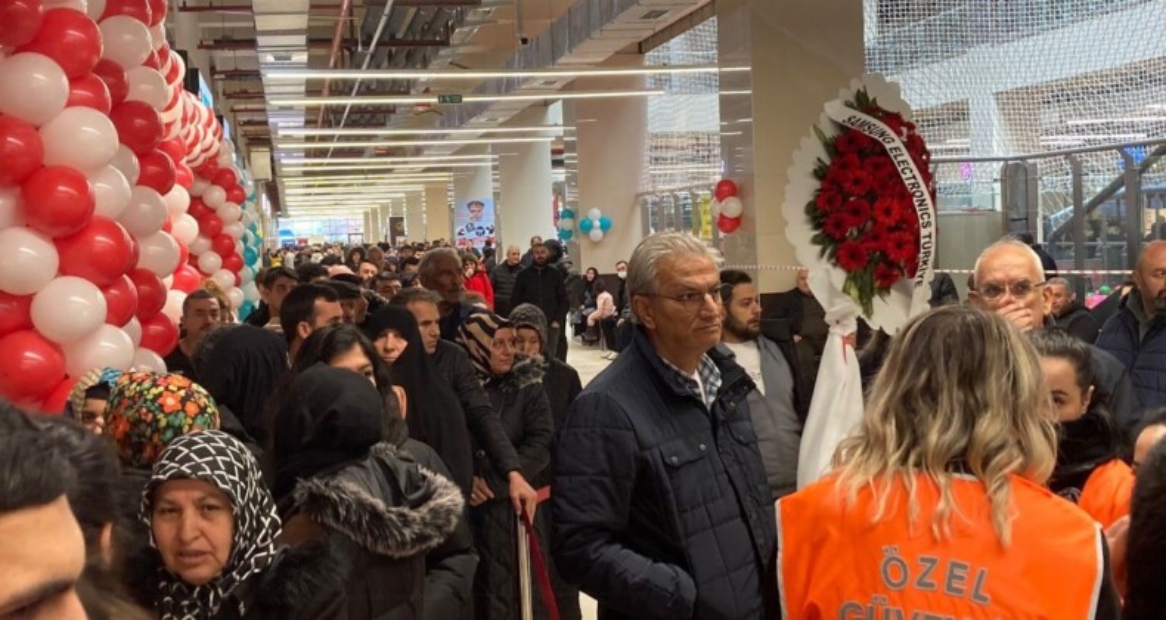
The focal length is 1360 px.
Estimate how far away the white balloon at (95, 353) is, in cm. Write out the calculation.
Edge pixels: (65, 357), (135, 346)
Actual span ≈ 23.6 cm
Span in pixels = √((135 - 65)² + (357 - 346)²) = 71 px
Distance = focal length · actual span / span in pixels = 1360 · 23.6 / 71 = 452.1 cm
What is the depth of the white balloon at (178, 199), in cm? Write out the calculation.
Edge pixels: (175, 184), (175, 219)
Actual span ≈ 19.4 cm
Span in pixels = 219 - 184 = 35 px
Distance = focal length · actual span / span in pixels = 1360 · 19.4 / 35 = 753.8 cm
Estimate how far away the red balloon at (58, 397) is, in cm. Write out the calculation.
Edge pixels: (65, 377), (49, 413)
Actual span ≈ 12.8 cm
Span in pixels = √((65 - 49)² + (413 - 377)²) = 39 px
Distance = focal length · actual span / span in pixels = 1360 · 12.8 / 39 = 446.4 cm
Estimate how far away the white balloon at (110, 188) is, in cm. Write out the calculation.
Edge pixels: (111, 164), (111, 218)
Actual span ≈ 19.3 cm
Span in pixels = 218 - 164 = 54 px
Distance = focal length · actual span / span in pixels = 1360 · 19.3 / 54 = 486.1 cm
